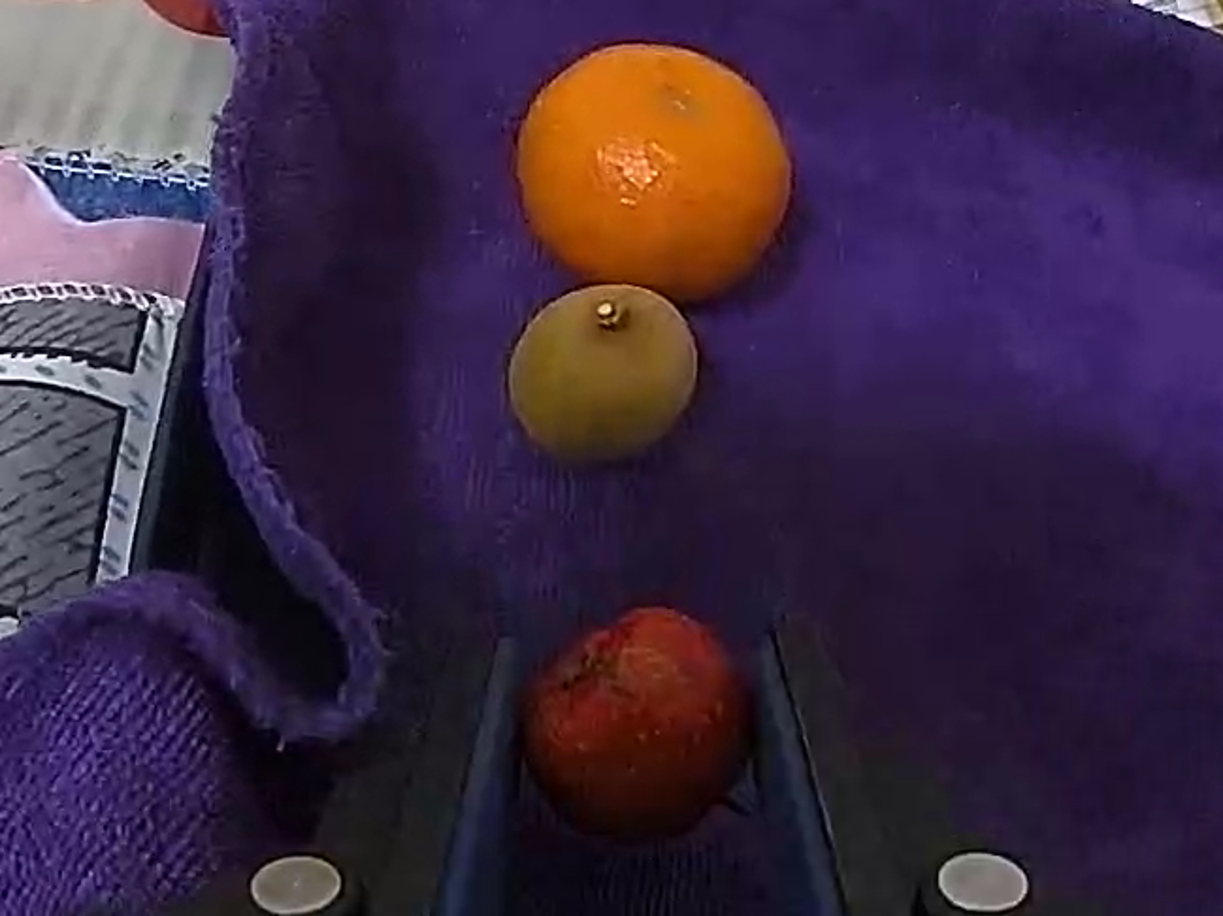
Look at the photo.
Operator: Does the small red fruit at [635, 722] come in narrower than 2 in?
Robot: Yes
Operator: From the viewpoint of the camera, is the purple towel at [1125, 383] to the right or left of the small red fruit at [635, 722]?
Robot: Right
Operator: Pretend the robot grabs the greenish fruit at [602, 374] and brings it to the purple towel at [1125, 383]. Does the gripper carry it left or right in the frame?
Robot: Right
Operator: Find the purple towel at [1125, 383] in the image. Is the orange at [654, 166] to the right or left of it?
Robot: Left
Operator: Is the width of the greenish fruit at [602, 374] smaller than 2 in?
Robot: Yes
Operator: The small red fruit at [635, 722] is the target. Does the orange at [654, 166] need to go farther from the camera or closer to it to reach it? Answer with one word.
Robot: Closer
